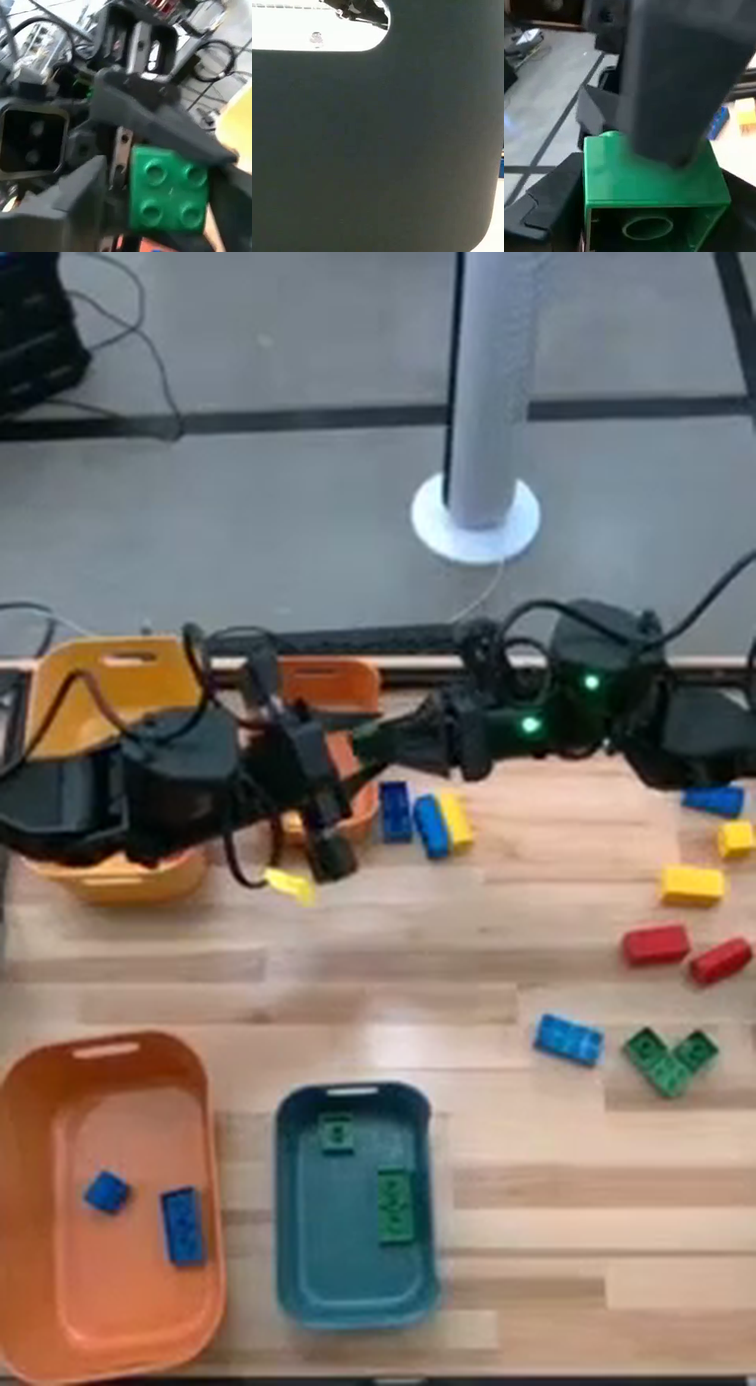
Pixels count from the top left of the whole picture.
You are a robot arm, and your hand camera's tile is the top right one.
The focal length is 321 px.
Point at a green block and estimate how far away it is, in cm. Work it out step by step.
Position in the image: (652, 199)
Opposite edges: (584, 198), (730, 198)
Span in the image = 730 − 584 = 146 px
Actual span ≈ 3.3 cm
Distance = focal length × actual span / span in the image = 321 × 3.3 / 146 = 7.3 cm
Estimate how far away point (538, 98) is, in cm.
308.5
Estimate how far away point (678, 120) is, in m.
0.067
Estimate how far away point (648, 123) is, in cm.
6.7
